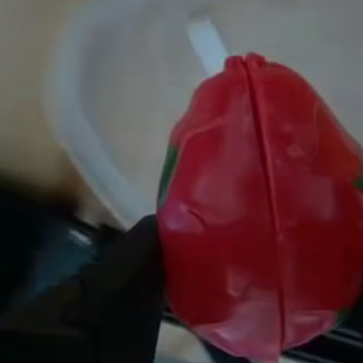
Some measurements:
### Judging from the image, how far is pixel (97, 244) from the red toy fruit at (261, 228)? Round it.
Approx. 23 cm

### Do you think pixel (34, 40) or the red toy fruit at (261, 228) is closer to the camera?
The red toy fruit at (261, 228)

### Tell me how far it is between pixel (249, 222) and pixel (41, 74). Round it.
Approx. 17 cm

### what is distance of pixel (97, 244) to the camera
Round it.
Approx. 29 cm

### How far are pixel (34, 40) and pixel (246, 169) from each other? Round it.
Approx. 16 cm

### What depth would a depth sensor at the camera report for pixel (249, 222)? Round it.
Approx. 8 cm

